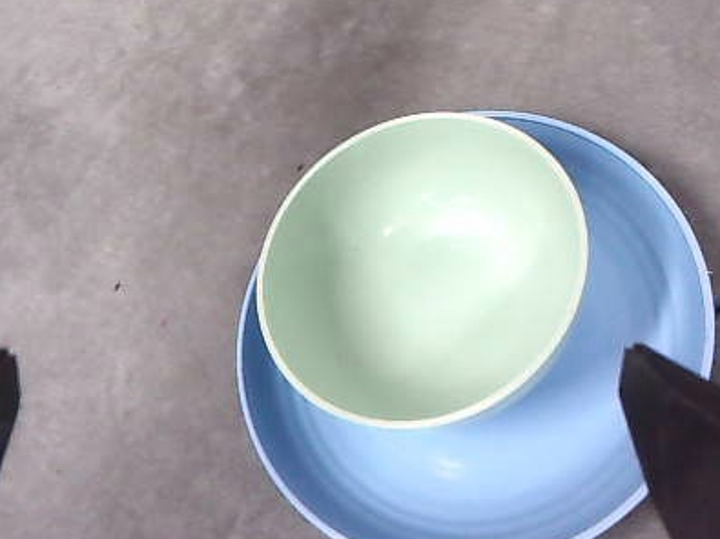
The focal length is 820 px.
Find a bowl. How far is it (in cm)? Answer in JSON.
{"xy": [423, 264], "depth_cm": 37.9}
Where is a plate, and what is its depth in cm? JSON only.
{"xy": [493, 492], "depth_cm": 31.9}
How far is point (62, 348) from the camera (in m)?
0.444
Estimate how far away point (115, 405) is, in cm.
41.3
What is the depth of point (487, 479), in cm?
32.2
